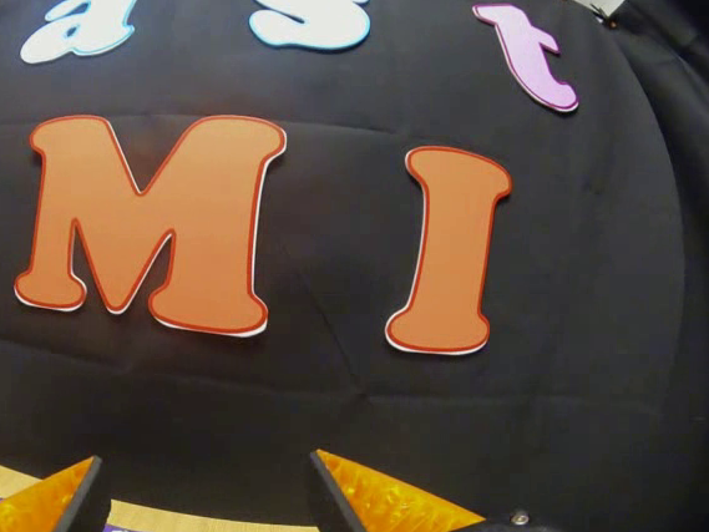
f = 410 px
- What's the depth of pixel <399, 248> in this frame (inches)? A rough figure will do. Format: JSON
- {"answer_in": 20}
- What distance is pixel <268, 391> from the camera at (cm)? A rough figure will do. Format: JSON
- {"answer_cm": 48}
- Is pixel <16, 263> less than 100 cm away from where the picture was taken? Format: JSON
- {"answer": true}
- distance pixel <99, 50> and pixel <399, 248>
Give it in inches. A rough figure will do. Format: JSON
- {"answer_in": 21}
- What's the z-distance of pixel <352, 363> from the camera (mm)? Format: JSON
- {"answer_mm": 499}
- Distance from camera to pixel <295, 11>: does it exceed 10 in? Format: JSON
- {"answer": true}
